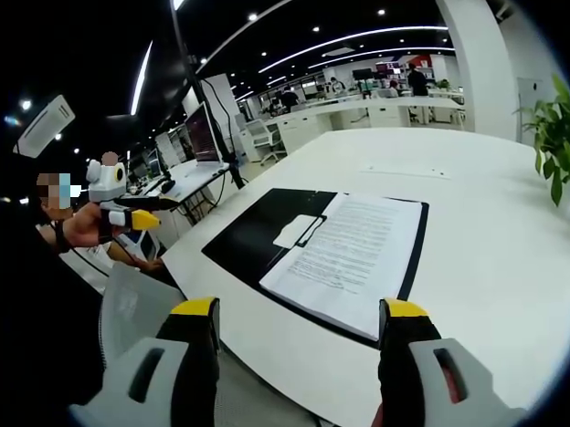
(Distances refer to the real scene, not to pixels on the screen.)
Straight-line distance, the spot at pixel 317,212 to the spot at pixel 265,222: 5.4 in.
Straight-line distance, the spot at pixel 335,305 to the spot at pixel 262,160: 142.8 in.
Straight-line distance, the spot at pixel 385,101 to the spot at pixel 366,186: 95.4 in.
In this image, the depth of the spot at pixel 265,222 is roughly 19.8 in.
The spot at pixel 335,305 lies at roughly 9.3 in from the camera.
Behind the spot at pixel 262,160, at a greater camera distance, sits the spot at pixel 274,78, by 54.8 in.
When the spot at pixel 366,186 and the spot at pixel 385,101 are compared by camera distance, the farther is the spot at pixel 385,101.
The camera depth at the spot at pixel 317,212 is 18.2 in.
